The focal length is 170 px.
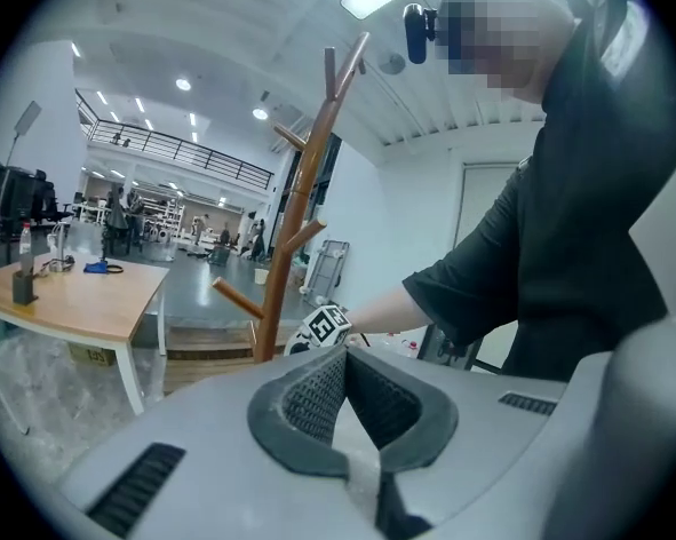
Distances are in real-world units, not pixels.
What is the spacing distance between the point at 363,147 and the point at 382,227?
1.142m

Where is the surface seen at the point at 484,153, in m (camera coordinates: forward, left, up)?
(1.298, -1.596, 1.265)

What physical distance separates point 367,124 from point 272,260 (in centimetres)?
245.0

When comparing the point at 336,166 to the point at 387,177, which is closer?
the point at 387,177

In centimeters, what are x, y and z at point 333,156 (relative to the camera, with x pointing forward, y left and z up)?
(362.3, 12.8, 268.9)

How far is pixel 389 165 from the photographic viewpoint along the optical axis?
221.1cm

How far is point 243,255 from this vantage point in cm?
513.1

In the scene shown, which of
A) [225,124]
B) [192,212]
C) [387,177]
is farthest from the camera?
[192,212]

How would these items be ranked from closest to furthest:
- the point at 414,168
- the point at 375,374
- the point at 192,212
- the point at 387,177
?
1. the point at 375,374
2. the point at 414,168
3. the point at 387,177
4. the point at 192,212

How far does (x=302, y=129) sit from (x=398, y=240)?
466.6cm

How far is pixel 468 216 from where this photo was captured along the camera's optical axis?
1563 millimetres

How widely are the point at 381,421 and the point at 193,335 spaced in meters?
1.883

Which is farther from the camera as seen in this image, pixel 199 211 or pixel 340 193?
pixel 199 211

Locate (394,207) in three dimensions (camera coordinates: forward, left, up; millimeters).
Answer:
(2109, -730, 816)

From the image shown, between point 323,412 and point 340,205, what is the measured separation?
3.039 m

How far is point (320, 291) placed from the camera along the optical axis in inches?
107.83

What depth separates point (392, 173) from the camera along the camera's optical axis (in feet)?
7.096

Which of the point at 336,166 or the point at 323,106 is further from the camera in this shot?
the point at 336,166

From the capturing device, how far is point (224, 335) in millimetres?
1468

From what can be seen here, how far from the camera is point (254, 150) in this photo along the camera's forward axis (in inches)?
176.75

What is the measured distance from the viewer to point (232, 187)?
4.689 meters

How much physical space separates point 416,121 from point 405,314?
2284mm

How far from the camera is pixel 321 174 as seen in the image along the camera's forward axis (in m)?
3.792
